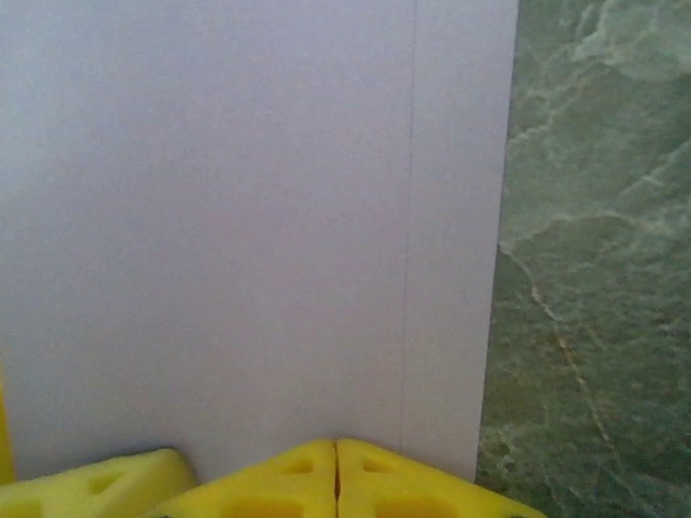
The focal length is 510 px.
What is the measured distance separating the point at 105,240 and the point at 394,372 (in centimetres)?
5.9

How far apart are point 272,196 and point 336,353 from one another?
2.8 cm

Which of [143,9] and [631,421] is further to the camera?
[143,9]

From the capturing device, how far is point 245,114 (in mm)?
82

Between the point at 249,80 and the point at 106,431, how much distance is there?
75 mm

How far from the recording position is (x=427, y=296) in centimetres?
7.5

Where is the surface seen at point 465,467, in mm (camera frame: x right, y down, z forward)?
(18, 32, 77)

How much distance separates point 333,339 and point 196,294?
27mm

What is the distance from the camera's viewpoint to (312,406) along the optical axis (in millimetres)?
88

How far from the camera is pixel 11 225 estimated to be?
100 millimetres

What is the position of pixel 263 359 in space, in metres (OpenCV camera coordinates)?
(-0.015, 0.018, 0.090)

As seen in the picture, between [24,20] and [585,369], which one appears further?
[24,20]

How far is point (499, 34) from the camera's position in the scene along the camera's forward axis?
6.4cm

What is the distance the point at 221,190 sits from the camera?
0.09 metres

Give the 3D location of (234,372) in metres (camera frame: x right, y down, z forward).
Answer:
(-0.020, 0.021, 0.093)

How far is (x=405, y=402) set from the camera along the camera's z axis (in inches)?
3.17

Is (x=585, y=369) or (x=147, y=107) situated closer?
(x=585, y=369)

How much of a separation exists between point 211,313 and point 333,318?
2.4cm

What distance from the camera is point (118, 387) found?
101 mm

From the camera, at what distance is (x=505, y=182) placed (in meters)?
0.07

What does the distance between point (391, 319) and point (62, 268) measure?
2.61 inches
